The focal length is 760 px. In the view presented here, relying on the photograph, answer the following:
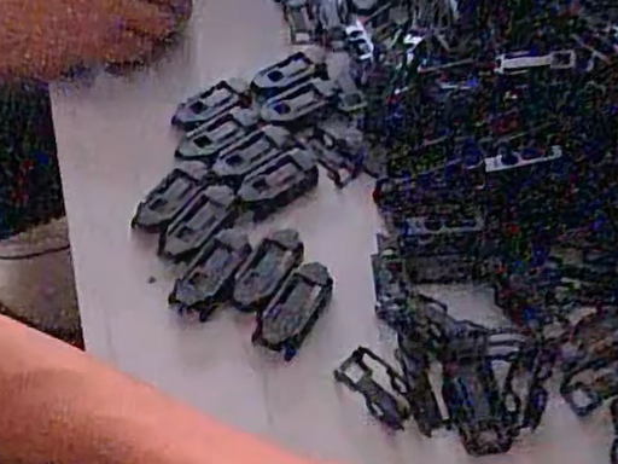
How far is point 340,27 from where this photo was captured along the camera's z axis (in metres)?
0.490

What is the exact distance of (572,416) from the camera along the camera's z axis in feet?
1.150

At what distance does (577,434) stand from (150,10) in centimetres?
33.6

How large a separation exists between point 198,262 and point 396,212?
106 millimetres

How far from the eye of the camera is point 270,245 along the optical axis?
38.4 cm

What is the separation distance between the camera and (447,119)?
1.396 ft

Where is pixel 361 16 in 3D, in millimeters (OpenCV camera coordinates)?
(34, -142, 502)

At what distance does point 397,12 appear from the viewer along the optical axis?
504 millimetres

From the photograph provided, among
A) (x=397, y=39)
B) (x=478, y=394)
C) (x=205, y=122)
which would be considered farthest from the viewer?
(x=397, y=39)

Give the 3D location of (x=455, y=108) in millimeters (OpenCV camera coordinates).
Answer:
(82, -69, 427)

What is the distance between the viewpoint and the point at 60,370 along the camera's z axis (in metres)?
0.285

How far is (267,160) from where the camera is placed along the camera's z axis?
41.8 cm

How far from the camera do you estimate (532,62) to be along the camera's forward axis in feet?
1.372

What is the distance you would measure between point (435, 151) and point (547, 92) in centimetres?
6.6

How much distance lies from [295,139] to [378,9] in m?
0.133

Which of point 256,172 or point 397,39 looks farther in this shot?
point 397,39

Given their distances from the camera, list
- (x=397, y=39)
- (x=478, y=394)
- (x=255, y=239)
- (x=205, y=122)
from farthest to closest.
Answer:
1. (x=397, y=39)
2. (x=205, y=122)
3. (x=255, y=239)
4. (x=478, y=394)

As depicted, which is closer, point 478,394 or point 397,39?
point 478,394

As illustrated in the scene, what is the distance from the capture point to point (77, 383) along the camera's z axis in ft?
0.928

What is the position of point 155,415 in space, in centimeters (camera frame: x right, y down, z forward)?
(-5.8, 6.9, 28.7)

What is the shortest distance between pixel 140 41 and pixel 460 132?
203 mm

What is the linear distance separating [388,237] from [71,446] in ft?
0.619

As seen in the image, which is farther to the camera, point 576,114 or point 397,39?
point 397,39
